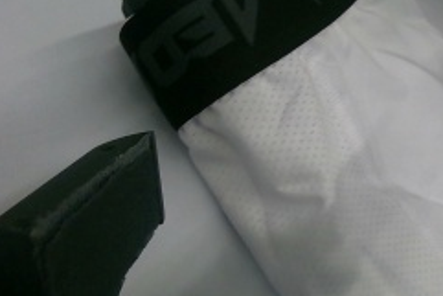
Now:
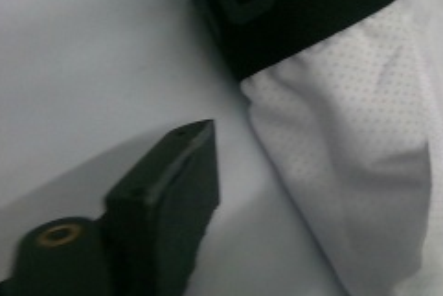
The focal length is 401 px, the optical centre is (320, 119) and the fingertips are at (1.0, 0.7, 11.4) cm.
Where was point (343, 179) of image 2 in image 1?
[266, 201]
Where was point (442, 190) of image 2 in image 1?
[362, 201]
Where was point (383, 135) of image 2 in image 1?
[287, 161]
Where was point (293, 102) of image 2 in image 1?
[218, 142]
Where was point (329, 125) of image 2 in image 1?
[245, 159]
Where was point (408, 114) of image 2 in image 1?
[309, 142]
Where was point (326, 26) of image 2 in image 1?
[229, 80]
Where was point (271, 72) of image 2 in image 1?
[196, 121]
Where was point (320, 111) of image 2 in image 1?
[237, 148]
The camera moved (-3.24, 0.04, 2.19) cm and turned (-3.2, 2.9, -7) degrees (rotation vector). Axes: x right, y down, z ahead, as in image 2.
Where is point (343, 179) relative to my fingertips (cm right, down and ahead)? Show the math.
In image 1: (266, 201)
Lens distortion: small
Corrected for the turn = (266, 201) rotated by (3.2, -2.9, 7) degrees = (238, 170)
Shift in x = 238 - 343 = -105 px
Pixels from centre = 238 - 320 = -82 px
Depth = (focal length * move right - pixels from centre * move ahead) / shift = (401 * (-3.24) - (-82) * 2.19) / (-105) = (-1299.24 - (-179.58)) / (-105) = -1119.66 / (-105) = 10.7 cm
Right of the camera = (x - centre x) * depth / focal length = (343 - 320) * 10.7 / 401 = 0.6 cm
Down from the camera = (y - centre y) * depth / focal length = (179 - 119) * 10.7 / 401 = 1.6 cm
Offset = (right, down, depth) - fingertips = (0.6, 1.6, 10.7) - (1.0, 0.7, 11.4) = (-0.4, 0.9, -0.7) cm
Would closing now pinch that exact spot? yes
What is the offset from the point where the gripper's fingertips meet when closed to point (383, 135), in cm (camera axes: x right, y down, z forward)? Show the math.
In image 1: (287, 161)
Lens distortion: small
Corrected for the turn = (287, 161) rotated by (3.2, -2.9, 7) degrees = (263, 133)
Shift in x = 263 - 383 = -120 px
Pixels from centre = 263 - 320 = -57 px
Depth = (focal length * move right - pixels from centre * move ahead) / shift = (401 * (-3.24) - (-57) * 2.19) / (-120) = (-1299.24 - (-124.83)) / (-120) = -1174.41 / (-120) = 9.8 cm
Right of the camera = (x - centre x) * depth / focal length = (383 - 320) * 9.8 / 401 = 1.5 cm
Down from the camera = (y - centre y) * depth / focal length = (135 - 119) * 9.8 / 401 = 0.4 cm
Offset = (right, down, depth) - fingertips = (1.5, 0.4, 9.8) - (1.0, 0.7, 11.4) = (0.5, -0.3, -1.6) cm
Would closing now pinch that exact spot? yes
